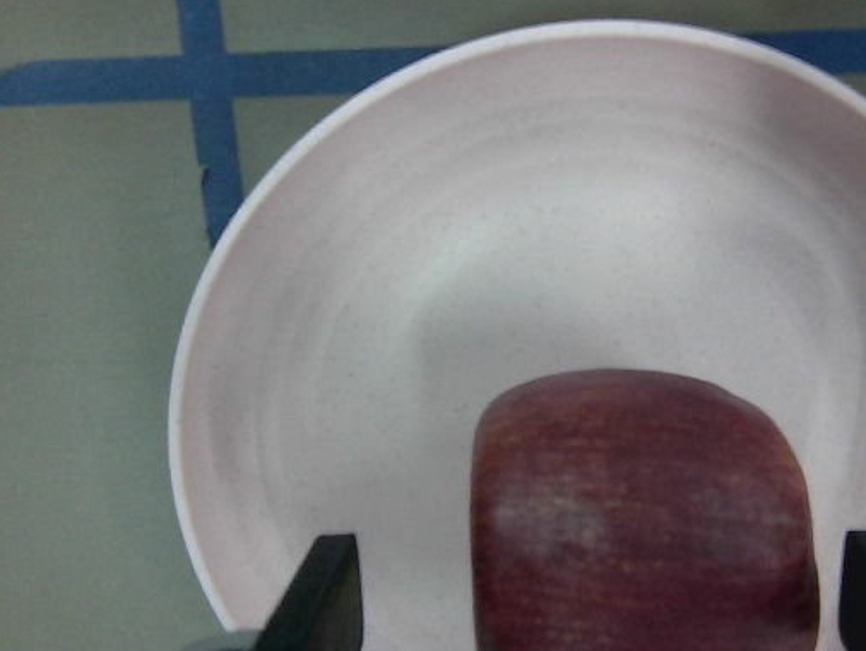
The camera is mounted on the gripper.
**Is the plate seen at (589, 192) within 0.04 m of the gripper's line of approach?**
no

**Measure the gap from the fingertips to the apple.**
0.027 m

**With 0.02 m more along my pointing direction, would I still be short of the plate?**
yes

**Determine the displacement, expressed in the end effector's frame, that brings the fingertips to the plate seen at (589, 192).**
left by 0.001 m / up by 0.070 m / forward by 0.046 m

